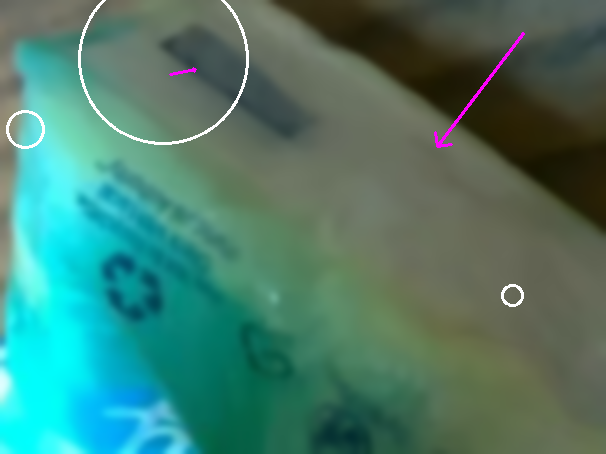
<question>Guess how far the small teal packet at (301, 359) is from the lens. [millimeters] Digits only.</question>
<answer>63</answer>
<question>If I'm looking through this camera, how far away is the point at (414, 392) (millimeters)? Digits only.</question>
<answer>61</answer>
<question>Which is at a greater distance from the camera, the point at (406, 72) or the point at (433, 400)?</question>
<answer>point at (406, 72)</answer>
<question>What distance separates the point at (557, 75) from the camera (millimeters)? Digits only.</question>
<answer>77</answer>
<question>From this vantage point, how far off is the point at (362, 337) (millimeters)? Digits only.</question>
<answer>61</answer>
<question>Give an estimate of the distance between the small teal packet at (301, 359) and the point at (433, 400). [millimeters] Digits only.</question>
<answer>10</answer>
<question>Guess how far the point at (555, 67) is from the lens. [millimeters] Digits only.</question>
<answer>76</answer>
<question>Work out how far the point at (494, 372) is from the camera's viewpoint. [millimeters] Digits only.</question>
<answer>61</answer>
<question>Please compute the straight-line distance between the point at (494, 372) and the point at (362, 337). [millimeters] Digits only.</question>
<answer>10</answer>
